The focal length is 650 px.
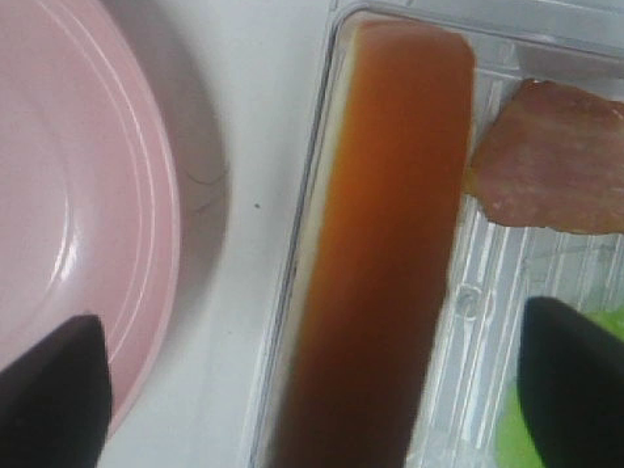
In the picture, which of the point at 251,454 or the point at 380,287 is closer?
the point at 380,287

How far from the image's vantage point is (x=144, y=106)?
0.198 metres

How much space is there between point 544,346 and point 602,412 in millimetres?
17

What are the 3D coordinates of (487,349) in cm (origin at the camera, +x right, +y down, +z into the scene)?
(6.2, 4.0, 23.7)

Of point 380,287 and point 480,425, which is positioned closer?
point 380,287

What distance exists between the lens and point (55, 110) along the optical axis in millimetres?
209

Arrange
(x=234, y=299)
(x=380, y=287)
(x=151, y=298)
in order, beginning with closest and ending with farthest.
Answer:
(x=380, y=287)
(x=151, y=298)
(x=234, y=299)

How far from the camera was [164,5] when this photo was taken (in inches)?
8.33

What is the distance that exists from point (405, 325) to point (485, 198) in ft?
0.446

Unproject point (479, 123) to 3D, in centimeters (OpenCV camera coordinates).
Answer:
(5.6, -3.7, 22.0)

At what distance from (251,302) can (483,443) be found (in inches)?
3.83

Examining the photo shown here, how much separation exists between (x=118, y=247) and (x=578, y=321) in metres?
0.149

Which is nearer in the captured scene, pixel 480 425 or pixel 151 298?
pixel 151 298

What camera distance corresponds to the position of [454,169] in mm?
92

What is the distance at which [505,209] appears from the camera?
0.719ft

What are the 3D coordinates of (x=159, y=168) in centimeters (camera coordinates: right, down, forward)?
(-4.8, -2.1, 20.4)

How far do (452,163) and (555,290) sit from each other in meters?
0.158

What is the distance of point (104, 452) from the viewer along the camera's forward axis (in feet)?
0.793

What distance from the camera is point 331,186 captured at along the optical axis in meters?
0.094

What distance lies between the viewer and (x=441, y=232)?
0.091 m

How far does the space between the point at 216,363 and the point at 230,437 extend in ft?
0.090

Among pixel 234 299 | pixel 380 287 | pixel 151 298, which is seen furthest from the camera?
pixel 234 299

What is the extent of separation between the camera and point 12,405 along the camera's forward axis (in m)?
0.088
